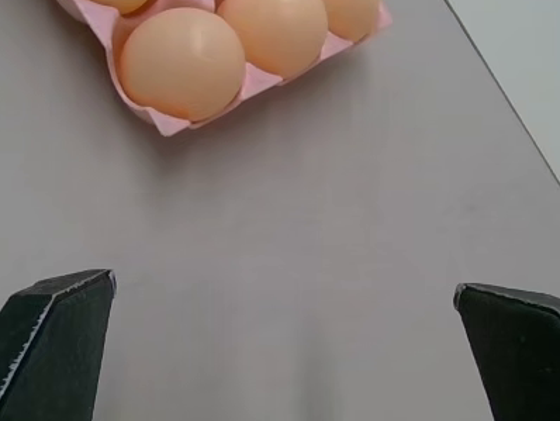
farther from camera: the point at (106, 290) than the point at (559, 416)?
Yes.
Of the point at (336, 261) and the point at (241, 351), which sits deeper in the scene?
The point at (336, 261).
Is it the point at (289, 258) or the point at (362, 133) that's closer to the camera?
The point at (289, 258).
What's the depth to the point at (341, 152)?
9.7 inches.
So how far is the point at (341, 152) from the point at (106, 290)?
6.4 inches.
